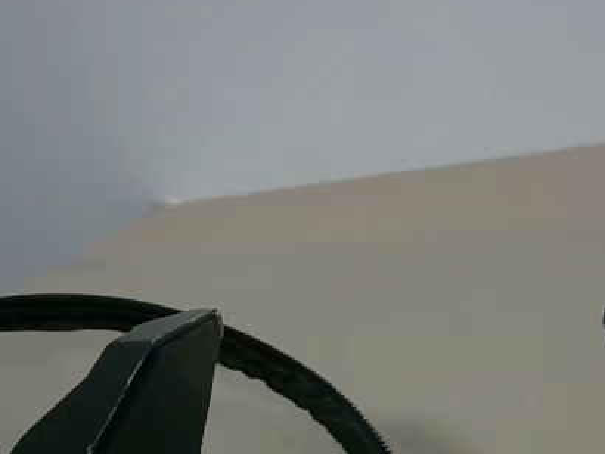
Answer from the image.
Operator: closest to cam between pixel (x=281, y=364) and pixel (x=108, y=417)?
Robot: Pixel (x=108, y=417)
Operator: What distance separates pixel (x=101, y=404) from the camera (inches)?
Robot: 2.6 inches
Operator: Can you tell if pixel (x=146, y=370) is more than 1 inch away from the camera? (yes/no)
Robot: Yes
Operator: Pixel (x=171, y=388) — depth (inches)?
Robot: 3.0 inches
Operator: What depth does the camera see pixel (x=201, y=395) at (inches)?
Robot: 3.6 inches
